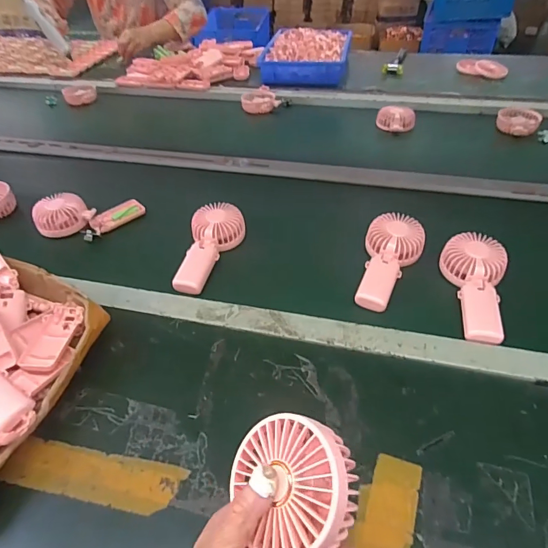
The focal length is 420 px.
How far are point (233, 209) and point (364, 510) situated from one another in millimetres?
476

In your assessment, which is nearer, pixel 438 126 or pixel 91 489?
pixel 91 489

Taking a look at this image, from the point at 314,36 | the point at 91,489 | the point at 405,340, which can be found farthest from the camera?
the point at 314,36

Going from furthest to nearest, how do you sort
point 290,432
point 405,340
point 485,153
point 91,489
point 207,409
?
1. point 485,153
2. point 405,340
3. point 207,409
4. point 91,489
5. point 290,432

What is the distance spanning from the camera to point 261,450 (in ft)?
0.957

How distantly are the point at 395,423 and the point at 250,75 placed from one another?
3.884 ft

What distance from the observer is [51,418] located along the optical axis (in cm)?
48.0

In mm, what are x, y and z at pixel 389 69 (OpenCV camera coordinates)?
(360, -634, 1290)

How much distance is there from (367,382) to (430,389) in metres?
0.072

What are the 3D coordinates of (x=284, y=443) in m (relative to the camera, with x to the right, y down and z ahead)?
(0.007, 0.114, 0.280)

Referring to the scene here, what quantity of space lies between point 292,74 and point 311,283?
71.6cm

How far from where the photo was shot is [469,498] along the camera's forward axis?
409 mm

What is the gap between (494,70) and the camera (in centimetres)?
121.0

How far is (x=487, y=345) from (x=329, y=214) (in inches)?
16.68

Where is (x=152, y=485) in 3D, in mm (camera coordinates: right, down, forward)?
(-125, 217, 427)

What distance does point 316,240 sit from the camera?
0.861m

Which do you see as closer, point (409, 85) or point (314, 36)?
point (409, 85)

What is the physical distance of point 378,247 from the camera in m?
0.648

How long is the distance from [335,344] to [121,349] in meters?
0.286

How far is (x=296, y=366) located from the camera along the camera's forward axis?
20.69 inches

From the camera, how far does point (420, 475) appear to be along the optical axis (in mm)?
425

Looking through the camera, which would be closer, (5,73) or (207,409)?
(207,409)

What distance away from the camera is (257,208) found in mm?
856
